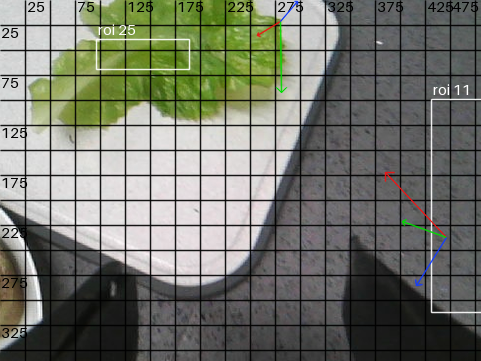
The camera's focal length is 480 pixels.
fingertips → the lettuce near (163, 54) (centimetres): 20.9
